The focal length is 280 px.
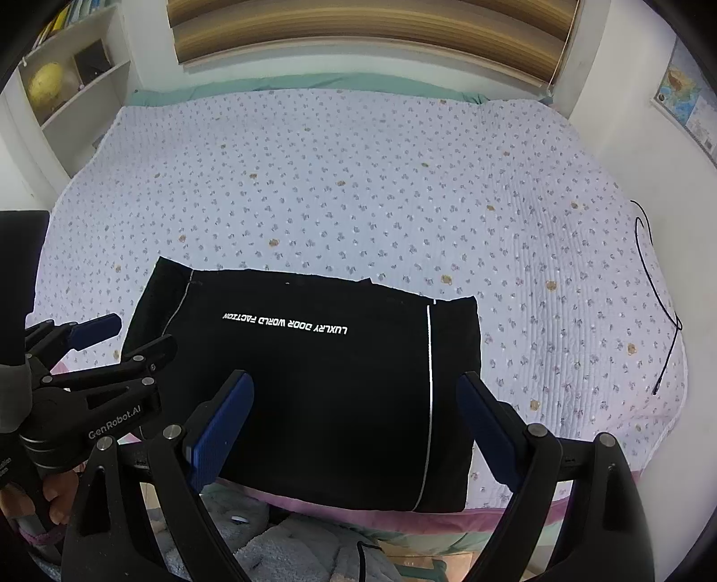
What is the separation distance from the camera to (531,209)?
1.674 ft

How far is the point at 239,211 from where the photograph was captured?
574mm

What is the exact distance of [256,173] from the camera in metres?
0.623

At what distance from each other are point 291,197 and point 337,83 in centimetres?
56.5

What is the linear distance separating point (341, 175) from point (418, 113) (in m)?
0.376

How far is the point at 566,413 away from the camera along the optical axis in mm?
316

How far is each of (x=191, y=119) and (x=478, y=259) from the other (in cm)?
105.6

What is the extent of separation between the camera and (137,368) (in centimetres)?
14.2

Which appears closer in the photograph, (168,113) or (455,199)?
(455,199)

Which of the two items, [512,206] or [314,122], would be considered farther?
[314,122]

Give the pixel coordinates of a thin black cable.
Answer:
(656, 295)

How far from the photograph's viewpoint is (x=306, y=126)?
70.2 centimetres

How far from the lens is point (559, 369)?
1.143ft

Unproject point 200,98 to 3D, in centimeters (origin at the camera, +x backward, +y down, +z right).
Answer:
(-75.0, -81.2, -62.6)

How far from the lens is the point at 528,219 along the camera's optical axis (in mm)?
505

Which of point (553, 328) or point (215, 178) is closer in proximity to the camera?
point (553, 328)

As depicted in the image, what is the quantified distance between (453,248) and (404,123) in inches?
18.50

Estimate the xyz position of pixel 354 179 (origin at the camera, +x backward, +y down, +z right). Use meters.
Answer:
(-0.587, -0.273, -0.002)
